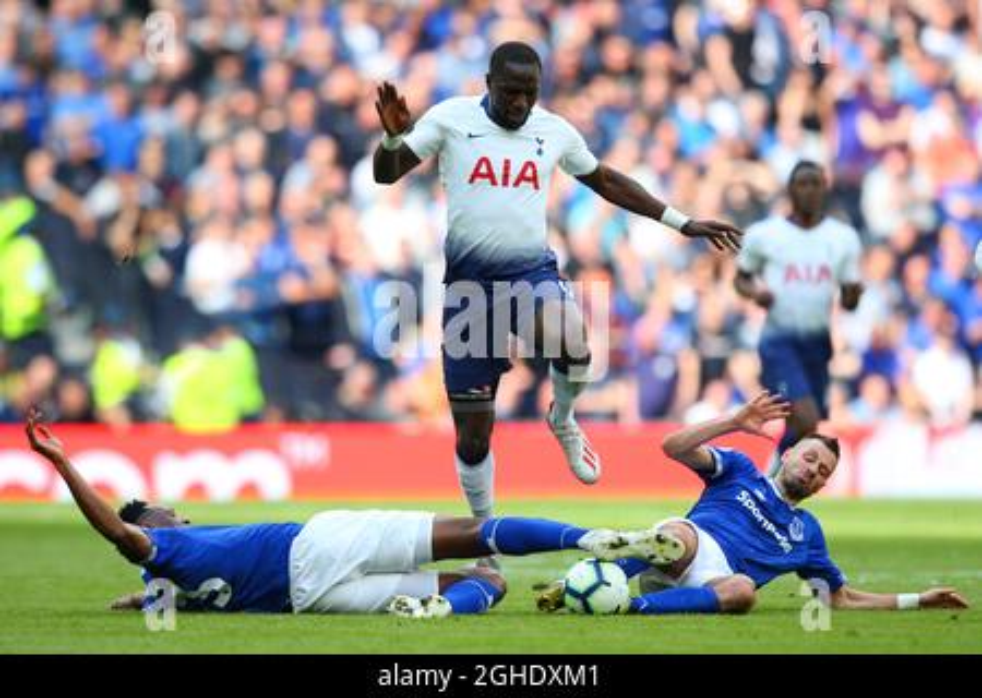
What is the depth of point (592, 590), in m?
12.016
